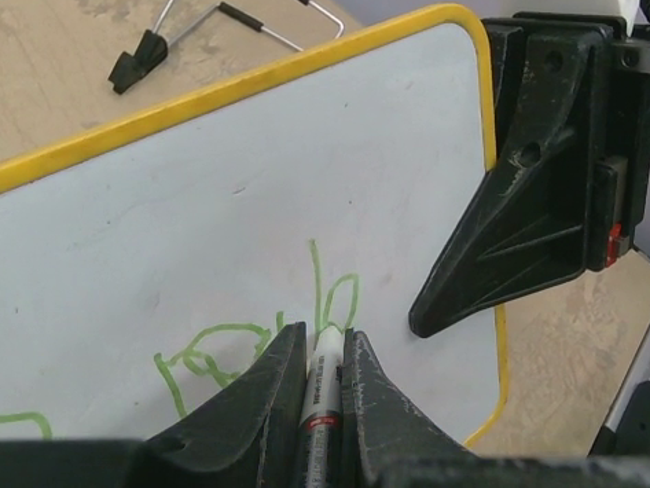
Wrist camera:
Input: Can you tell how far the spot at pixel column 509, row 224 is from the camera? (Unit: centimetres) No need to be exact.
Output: Somewhere near 21 cm.
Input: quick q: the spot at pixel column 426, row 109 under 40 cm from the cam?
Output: yes
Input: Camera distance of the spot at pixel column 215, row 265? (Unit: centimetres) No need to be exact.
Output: About 15 cm from the camera.
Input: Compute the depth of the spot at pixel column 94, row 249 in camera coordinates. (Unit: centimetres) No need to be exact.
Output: Maybe 13 cm.
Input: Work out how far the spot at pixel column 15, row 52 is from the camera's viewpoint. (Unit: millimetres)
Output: Its depth is about 515 mm.
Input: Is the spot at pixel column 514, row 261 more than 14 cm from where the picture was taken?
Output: yes
